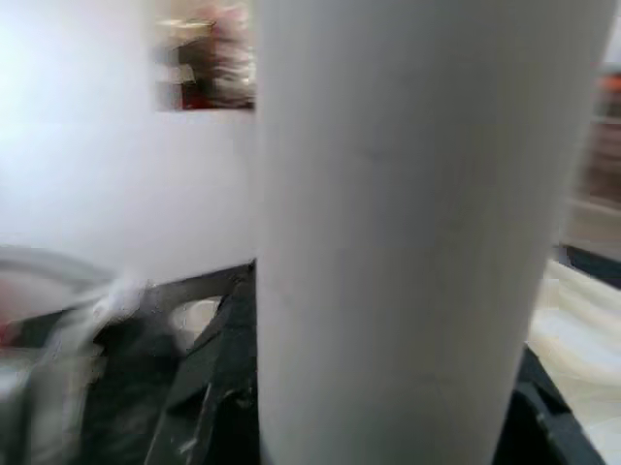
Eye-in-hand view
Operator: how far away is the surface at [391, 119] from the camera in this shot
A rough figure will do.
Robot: Around 42 mm.
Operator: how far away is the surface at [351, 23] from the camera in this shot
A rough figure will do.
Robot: Around 39 mm.
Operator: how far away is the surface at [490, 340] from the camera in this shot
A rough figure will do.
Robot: Around 53 mm.
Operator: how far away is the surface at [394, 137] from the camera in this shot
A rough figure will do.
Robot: Around 42 mm.
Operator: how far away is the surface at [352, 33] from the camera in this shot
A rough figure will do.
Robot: Around 40 mm.
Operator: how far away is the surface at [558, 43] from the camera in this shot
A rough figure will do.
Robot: Around 40 mm.
